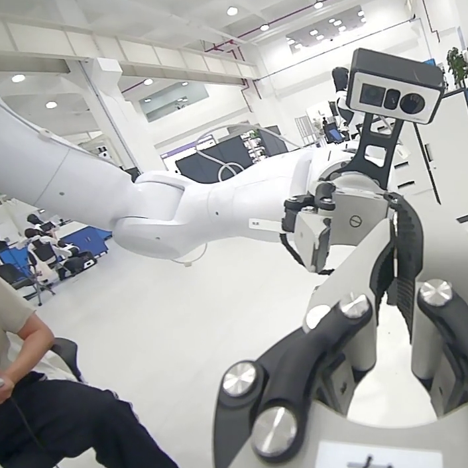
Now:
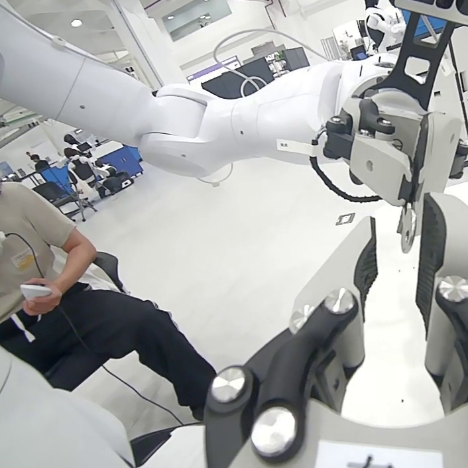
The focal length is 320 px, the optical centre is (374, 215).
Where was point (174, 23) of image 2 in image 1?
[150, 105]
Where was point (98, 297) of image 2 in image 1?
[54, 388]
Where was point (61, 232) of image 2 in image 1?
[18, 317]
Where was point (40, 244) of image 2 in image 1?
out of view
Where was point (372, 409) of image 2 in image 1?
out of view
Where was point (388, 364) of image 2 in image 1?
hidden
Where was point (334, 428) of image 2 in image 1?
on the gripper
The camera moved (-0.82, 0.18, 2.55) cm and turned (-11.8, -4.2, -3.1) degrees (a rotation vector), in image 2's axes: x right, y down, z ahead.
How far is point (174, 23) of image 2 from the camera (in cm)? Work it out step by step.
Match in image 1: (150, 105)
Lens distortion: too large to triangulate
Estimated depth ≈ 585.4 cm
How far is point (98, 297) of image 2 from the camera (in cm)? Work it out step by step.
Match in image 1: (54, 388)
Lens distortion: too large to triangulate
Estimated depth ≈ 104.0 cm
